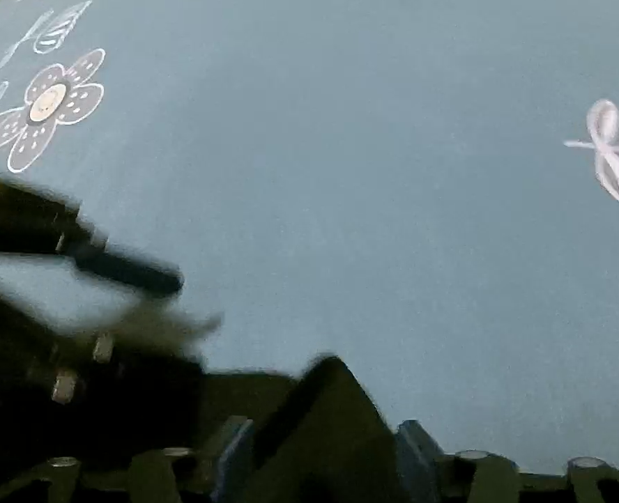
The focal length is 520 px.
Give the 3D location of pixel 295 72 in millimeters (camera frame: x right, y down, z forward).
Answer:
(-11, -126, 348)

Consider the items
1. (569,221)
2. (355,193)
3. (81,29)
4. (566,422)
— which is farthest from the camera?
(81,29)

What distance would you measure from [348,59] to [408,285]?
0.596 ft

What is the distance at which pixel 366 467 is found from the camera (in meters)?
0.169

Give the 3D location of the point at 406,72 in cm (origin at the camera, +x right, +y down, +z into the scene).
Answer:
(6.0, -11.5, 31.4)

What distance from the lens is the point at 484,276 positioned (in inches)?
8.86

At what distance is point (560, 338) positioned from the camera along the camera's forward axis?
19.8cm

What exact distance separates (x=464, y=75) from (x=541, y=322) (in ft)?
0.554

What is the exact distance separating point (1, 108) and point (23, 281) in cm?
30.4

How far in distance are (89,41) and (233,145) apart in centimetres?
31.9

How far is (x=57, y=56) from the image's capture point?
52.5cm

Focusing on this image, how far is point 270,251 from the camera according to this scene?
0.270 metres

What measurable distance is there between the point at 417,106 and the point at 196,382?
197 millimetres

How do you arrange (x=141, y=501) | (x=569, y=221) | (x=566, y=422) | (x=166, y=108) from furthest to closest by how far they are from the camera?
1. (x=166, y=108)
2. (x=569, y=221)
3. (x=566, y=422)
4. (x=141, y=501)

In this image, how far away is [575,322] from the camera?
19.9 cm

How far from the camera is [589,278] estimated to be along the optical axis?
0.680ft

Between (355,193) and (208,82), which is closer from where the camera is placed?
(355,193)

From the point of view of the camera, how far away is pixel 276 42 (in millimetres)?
378

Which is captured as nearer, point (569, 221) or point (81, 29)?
point (569, 221)

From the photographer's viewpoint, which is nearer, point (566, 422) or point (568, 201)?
point (566, 422)

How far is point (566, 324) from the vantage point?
7.89 inches

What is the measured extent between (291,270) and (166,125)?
0.175 meters

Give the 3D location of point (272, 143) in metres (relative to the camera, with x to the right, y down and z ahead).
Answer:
(-0.023, -0.067, 0.315)
